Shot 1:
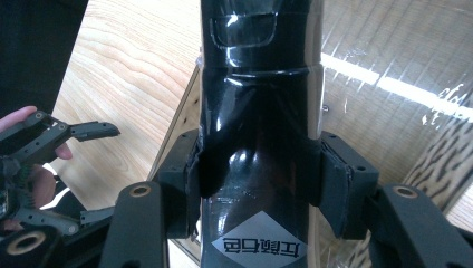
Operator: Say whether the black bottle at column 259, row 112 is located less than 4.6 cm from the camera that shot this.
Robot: no
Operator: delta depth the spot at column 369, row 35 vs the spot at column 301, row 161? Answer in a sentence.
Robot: The offset in depth of the spot at column 369, row 35 relative to the spot at column 301, row 161 is 10.4 cm.
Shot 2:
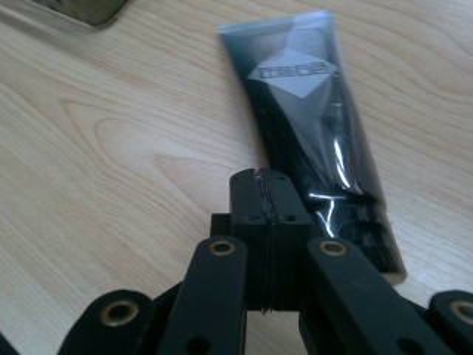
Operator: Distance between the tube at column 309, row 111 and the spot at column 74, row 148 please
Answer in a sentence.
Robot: Taking depth into account, the tube at column 309, row 111 and the spot at column 74, row 148 are 12.2 cm apart.
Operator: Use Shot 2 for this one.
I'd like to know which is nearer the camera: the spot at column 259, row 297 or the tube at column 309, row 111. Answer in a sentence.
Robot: In the comparison between the spot at column 259, row 297 and the tube at column 309, row 111, the closer to the camera is the spot at column 259, row 297.
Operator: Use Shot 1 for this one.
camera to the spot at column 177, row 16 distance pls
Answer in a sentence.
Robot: The spot at column 177, row 16 has a depth from the camera of 26.3 cm.
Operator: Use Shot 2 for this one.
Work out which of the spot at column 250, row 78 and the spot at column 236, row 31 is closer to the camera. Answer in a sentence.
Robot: The spot at column 250, row 78 and the spot at column 236, row 31 differ in depth, and the closer of them is the spot at column 250, row 78.
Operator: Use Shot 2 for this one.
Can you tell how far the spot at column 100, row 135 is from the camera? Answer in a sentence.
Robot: The distance from the camera to the spot at column 100, row 135 is 16.8 cm.
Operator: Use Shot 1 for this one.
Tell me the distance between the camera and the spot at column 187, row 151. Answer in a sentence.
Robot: The camera sees the spot at column 187, row 151 at a depth of 8.2 cm.
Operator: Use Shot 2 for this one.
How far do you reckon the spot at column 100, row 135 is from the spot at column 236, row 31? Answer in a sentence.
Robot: The real-world distance between the spot at column 100, row 135 and the spot at column 236, row 31 is approximately 9.1 cm.
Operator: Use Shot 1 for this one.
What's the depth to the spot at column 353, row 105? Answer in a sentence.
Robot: Looking through the camera, the spot at column 353, row 105 is about 18.9 cm away.
